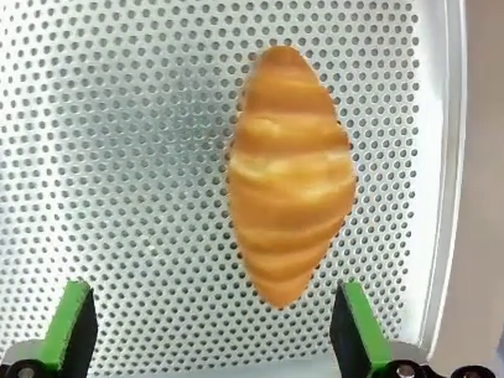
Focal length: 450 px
1. What does the croissant at pixel (290, 174) measure across? Report lengths in millimeters.
~68 mm
2. What is the maximum extent of the croissant at pixel (290, 174)? Report lengths in millimeters.
~142 mm
3. Taking depth into account, what's the distance between the croissant at pixel (290, 174) and the perforated metal tray at pixel (4, 112)? Report lengths in millimeters.
~165 mm
4. i need the depth for the croissant at pixel (290, 174)
Report lengths in millimeters.
~214 mm
